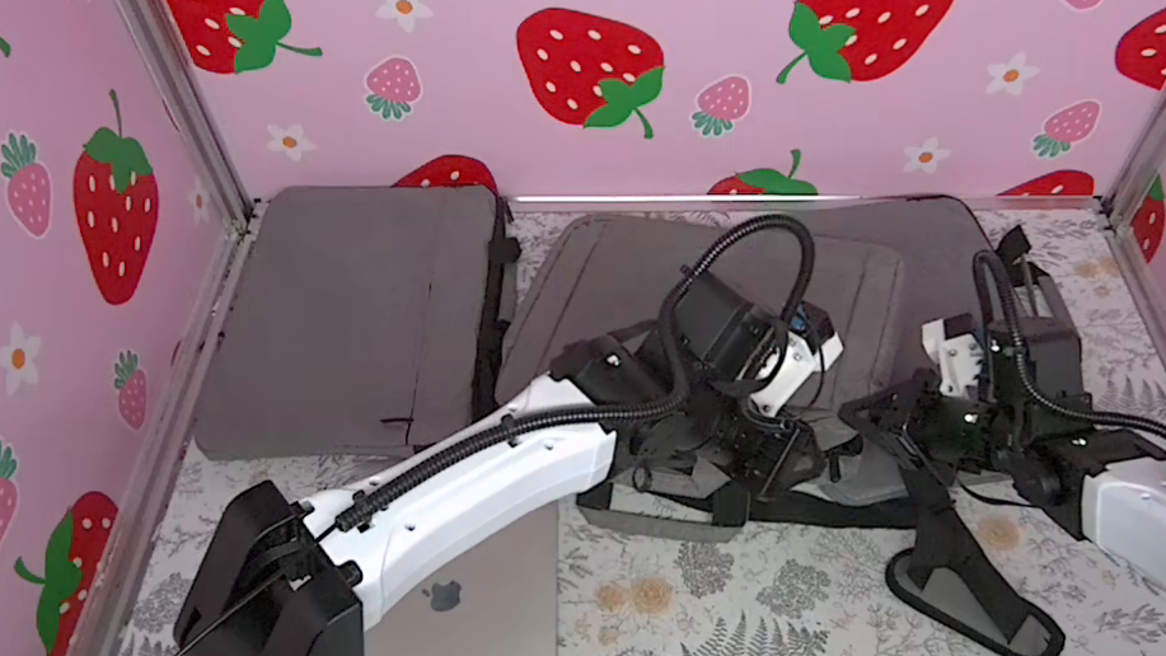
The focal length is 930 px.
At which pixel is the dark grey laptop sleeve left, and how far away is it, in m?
(346, 291), 1.124 m
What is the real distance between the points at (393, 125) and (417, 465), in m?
0.768
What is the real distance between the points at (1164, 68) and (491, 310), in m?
0.862
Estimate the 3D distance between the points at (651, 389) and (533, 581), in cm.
40.8
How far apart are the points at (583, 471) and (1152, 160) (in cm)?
98.2
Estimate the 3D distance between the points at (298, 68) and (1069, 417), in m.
0.912
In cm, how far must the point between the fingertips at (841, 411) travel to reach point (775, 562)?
17.4
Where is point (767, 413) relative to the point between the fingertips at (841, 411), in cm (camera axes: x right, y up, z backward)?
-9.4, 1.9, 17.0
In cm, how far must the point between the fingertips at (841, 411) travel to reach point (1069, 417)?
22.2
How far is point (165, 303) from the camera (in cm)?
120.4
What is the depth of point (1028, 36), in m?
1.089
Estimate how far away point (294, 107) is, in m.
1.144
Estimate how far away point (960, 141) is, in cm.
120.6
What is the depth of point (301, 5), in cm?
104.5
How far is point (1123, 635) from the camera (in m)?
0.881
